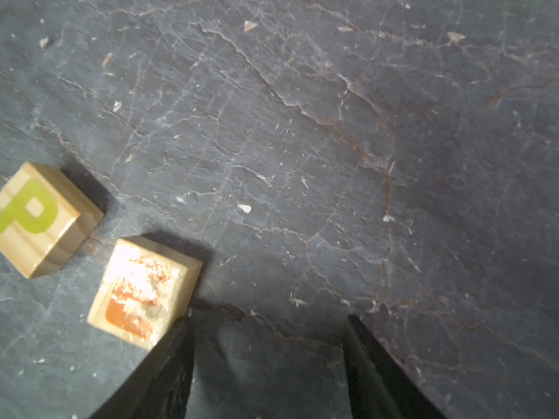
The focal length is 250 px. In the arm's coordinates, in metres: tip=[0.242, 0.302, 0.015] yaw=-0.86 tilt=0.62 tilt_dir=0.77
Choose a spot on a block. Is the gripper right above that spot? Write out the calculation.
Block: pixel (40, 217)
Where the gripper would land: (270, 332)
Offset right in the image ≈ -0.086 m
Offset up in the image ≈ 0.040 m
Image right, in the arm's axes = (cos(yaw), sin(yaw)) = (cos(-0.86), sin(-0.86)) = (0.652, -0.758)
Image up, in the arm's axes = (-sin(yaw), cos(yaw)) = (0.758, 0.652)
Move = offset right × image right + offset up × image up = -0.086 × (0.652, -0.758) + 0.040 × (0.758, 0.652) = (-0.026, 0.091) m
New position = tip + move = (0.242, 0.302) + (-0.026, 0.091) = (0.216, 0.393) m
Length of the move = √((-0.026)² + 0.091²) = 0.095 m
Lined up (within 0.02 m)? 0.095 ≥ 0.02, so no
